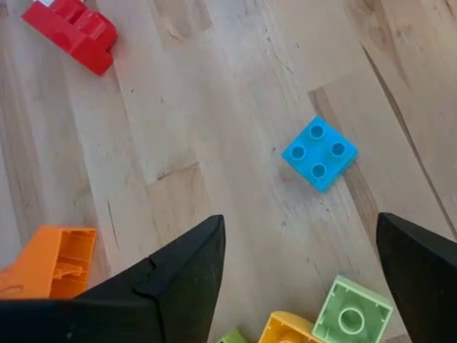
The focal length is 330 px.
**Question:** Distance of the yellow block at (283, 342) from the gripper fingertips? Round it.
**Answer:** 10 cm.

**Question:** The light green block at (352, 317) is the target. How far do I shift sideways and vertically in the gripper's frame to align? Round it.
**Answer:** 3 cm to the right, then 7 cm down.

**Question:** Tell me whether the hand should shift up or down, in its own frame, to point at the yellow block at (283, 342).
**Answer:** Down.

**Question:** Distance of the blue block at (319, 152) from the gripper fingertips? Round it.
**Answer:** 8 cm.

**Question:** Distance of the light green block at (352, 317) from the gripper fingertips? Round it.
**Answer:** 9 cm.

